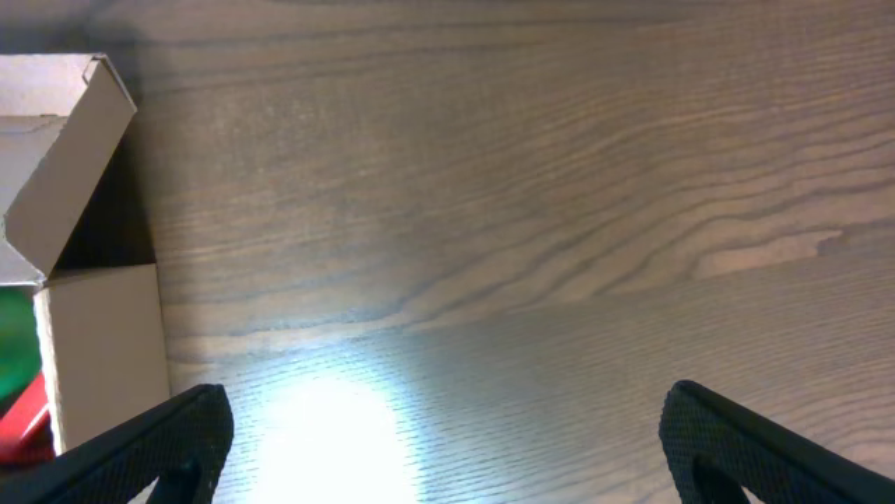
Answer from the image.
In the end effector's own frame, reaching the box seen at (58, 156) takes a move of 198 mm left, 20 mm up and 155 mm forward.
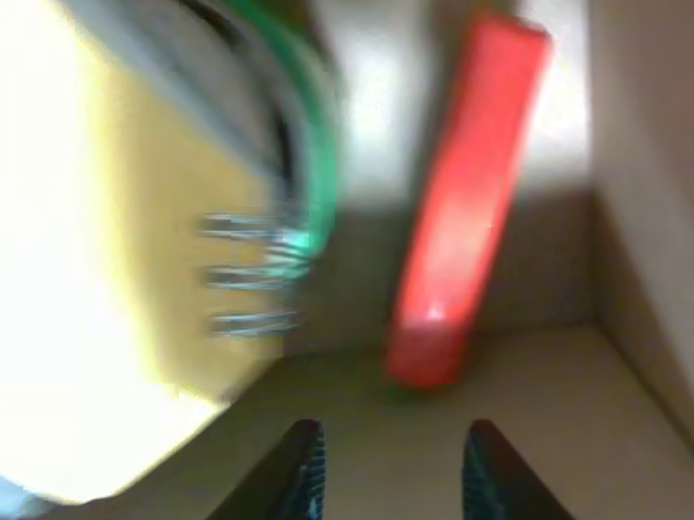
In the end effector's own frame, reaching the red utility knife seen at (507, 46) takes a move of 30 mm right, 62 mm up and 71 mm forward.
